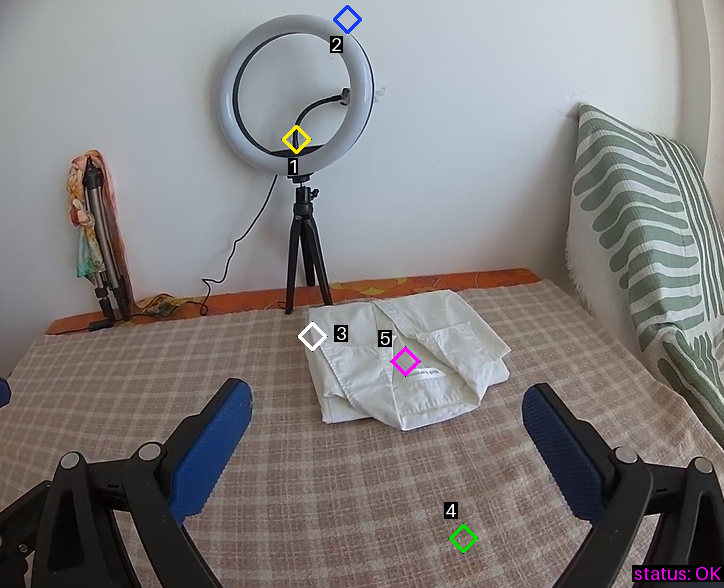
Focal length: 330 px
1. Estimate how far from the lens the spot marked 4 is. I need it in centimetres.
21.8cm
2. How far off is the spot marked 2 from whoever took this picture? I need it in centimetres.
39.7cm
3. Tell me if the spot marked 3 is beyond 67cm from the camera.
no
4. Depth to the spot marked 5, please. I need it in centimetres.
38.9cm
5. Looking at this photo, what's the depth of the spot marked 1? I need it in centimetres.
44.3cm
